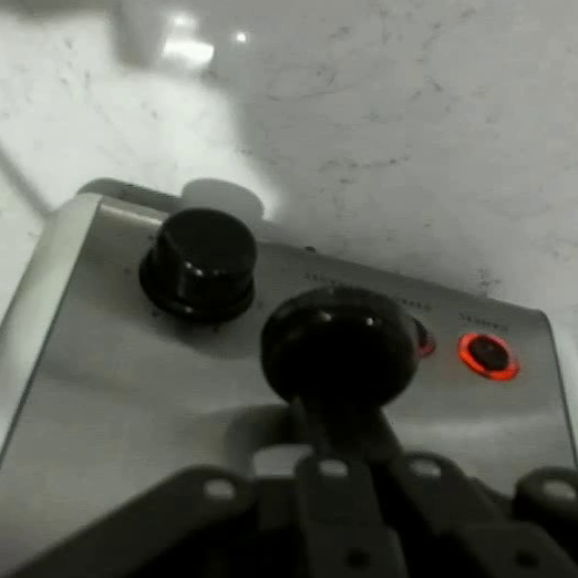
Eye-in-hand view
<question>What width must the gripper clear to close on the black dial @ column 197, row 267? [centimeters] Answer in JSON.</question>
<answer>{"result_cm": 2.8}</answer>
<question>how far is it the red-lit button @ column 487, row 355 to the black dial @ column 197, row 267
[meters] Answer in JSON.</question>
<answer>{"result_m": 0.080}</answer>
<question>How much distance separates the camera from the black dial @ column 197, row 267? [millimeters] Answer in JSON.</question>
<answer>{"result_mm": 192}</answer>
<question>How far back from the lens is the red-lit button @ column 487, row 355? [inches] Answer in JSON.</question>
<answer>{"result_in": 8.3}</answer>
